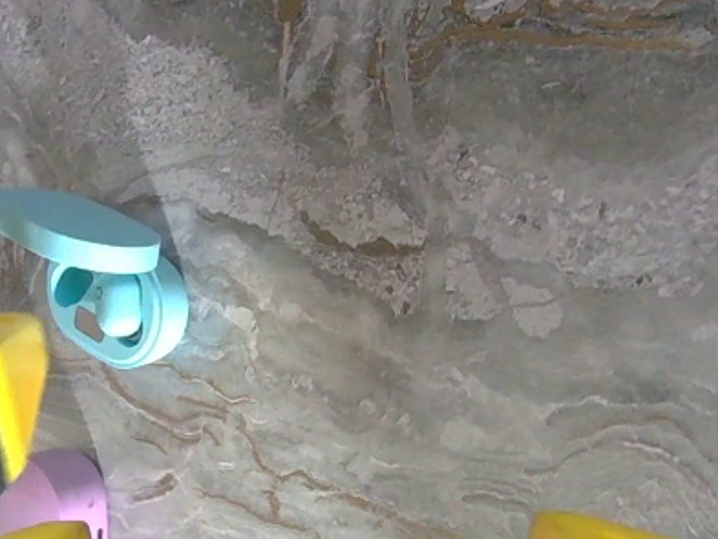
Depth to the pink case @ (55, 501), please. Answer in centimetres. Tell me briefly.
Around 23.6 cm.
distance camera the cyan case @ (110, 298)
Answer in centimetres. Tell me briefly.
Depth: 21.9 cm.
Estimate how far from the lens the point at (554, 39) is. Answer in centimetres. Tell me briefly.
Close to 17.3 cm.
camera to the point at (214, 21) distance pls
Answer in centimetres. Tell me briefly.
Roughly 22.5 cm.
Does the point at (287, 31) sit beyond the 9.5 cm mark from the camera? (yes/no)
Yes
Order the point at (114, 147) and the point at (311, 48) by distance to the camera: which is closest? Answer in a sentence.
The point at (311, 48) is the nearer one.
